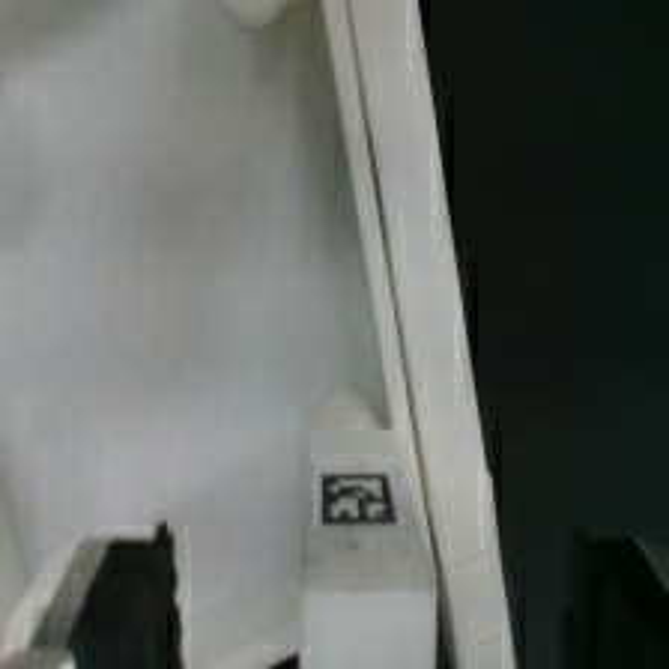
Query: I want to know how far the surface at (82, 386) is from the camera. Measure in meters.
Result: 0.184
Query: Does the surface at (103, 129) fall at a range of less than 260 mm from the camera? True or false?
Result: true
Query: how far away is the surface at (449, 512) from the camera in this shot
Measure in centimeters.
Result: 16.9
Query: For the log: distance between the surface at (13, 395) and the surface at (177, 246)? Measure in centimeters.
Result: 7.3
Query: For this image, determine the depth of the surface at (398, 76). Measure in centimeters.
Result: 15.1
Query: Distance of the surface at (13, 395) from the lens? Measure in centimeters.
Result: 18.4
